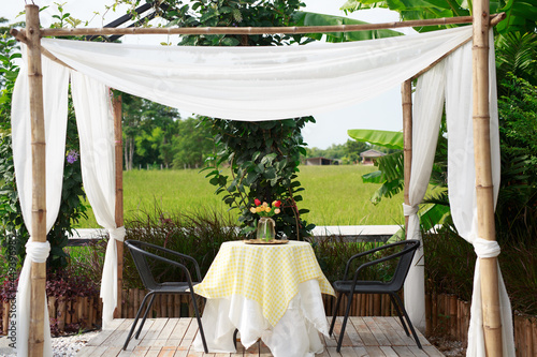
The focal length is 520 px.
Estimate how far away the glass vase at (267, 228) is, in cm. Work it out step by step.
Edges: (266, 217), (266, 242)
Actual span ≈ 18.5 cm
Span in the image = 242 - 217 = 25 px
Distance = focal length * actual span / span in the image = 520 * 18.5 / 25 = 384.8 cm
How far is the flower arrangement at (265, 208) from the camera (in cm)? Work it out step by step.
Edges: (250, 208), (280, 210)
Actual span ≈ 22.5 cm
Span in the image = sqrt((280 - 250)^2 + (210 - 208)^2) = 30 px
Distance = focal length * actual span / span in the image = 520 * 22.5 / 30 = 390.0 cm
